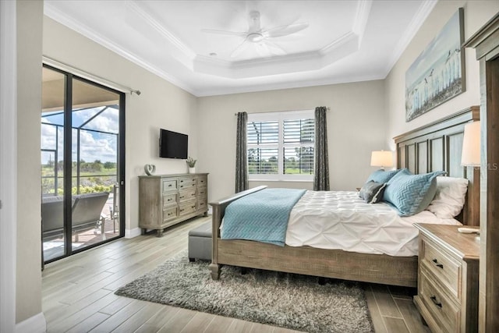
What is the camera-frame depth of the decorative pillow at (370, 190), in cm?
263.5
